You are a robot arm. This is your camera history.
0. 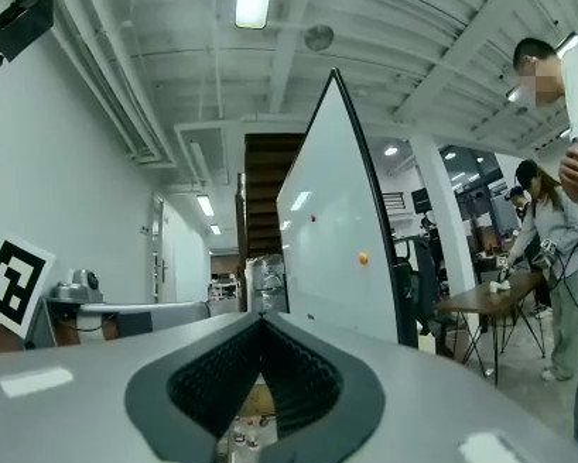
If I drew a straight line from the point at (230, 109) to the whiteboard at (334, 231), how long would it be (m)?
2.09 m

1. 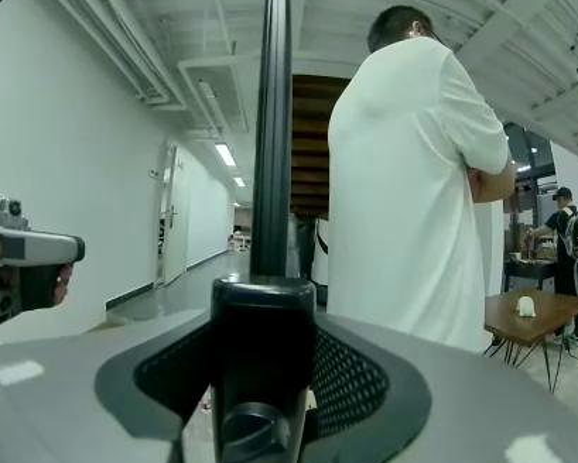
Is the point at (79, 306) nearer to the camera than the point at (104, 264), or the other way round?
the point at (79, 306)

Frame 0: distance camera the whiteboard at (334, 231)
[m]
0.72 m

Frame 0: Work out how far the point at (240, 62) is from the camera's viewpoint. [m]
1.54 m

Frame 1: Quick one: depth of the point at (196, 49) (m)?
1.55 m

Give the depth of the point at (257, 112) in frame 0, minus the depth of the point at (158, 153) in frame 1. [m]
-0.39 m

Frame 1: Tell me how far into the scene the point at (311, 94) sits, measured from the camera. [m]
2.20 m

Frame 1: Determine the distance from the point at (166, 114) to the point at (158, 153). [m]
0.61 m

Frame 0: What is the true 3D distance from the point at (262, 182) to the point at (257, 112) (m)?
1.15 m

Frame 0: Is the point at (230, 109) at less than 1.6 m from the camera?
no

